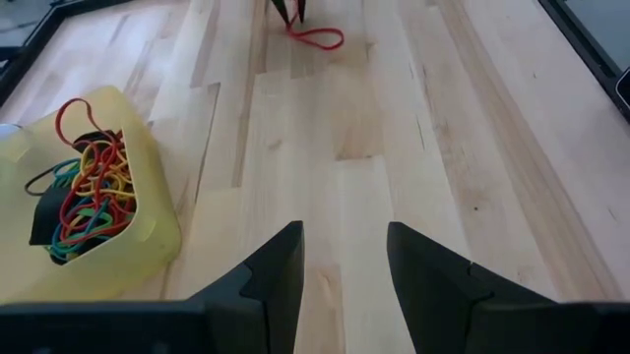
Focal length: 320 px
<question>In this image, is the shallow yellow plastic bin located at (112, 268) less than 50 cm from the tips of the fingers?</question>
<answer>Yes.</answer>
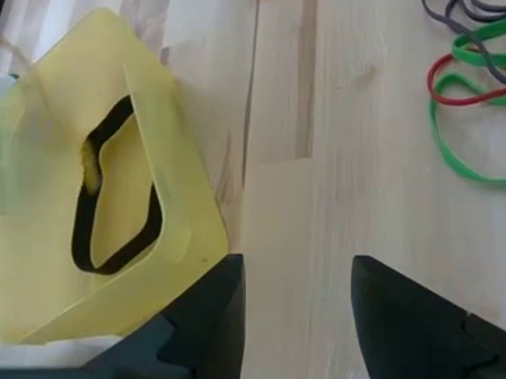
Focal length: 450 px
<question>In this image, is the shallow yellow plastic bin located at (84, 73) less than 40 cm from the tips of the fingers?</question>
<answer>Yes.</answer>
